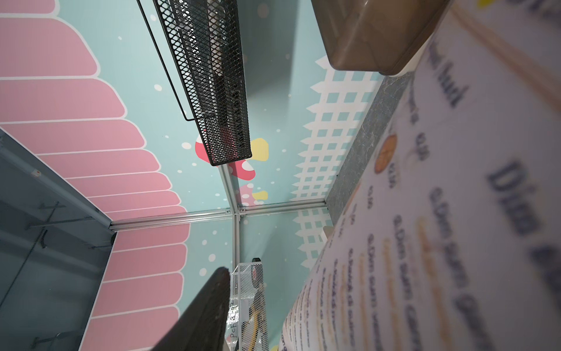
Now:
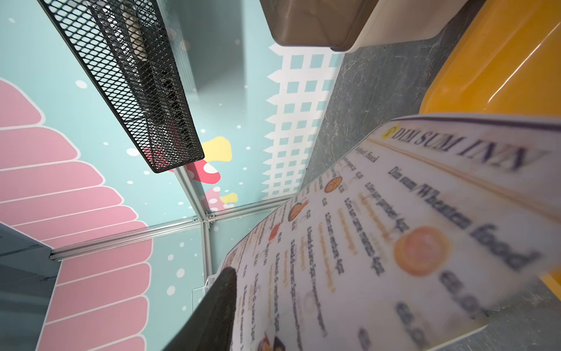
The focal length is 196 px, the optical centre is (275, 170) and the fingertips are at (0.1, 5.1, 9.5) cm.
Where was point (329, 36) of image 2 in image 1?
[379, 61]
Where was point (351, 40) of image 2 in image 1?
[399, 66]
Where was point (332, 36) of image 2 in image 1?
[381, 62]
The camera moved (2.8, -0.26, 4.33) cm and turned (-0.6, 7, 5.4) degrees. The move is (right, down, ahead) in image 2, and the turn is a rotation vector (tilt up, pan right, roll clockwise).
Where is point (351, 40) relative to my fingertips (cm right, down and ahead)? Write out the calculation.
Same point in image 1: (399, 66)
Lens distortion: small
With the camera's turn undone = (399, 66) rotated by (0.6, -7, -5.4) degrees = (359, 60)
Shift in y = 60 - 40 = 20 px
Pixels from centre = 60 - 170 = -110 px
Depth = (focal length * move down - pixels from centre * move ahead) / shift = (196 * (-0.26) - (-110) * 4.33) / 20 = (-50.96 - (-476.3)) / 20 = 425.34 / 20 = 21.3 cm
Right of the camera: about 8.1 cm
Down from the camera: about -13.2 cm
Offset = (right, down, depth) - fingertips = (8.1, -13.2, 21.3) - (0.1, 5.1, 9.5) = (8.0, -18.3, 11.8) cm
Between the fingers? no
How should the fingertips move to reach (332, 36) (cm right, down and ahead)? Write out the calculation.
Same point in image 1: (381, 62)
Lens distortion: small
With the camera's turn undone = (381, 62) rotated by (0.6, -7, -5.4) degrees = (342, 57)
Shift in y = 57 - 36 = 21 px
Pixels from centre = 57 - 170 = -113 px
Depth = (focal length * move down - pixels from centre * move ahead) / shift = (196 * (-0.26) - (-113) * 4.33) / 21 = (-50.96 - (-489.29)) / 21 = 438.33 / 21 = 20.9 cm
Right of the camera: about 6.0 cm
Down from the camera: about -13.3 cm
Offset = (right, down, depth) - fingertips = (6.0, -13.3, 20.9) - (0.1, 5.1, 9.5) = (5.9, -18.4, 11.4) cm
Between the fingers? no
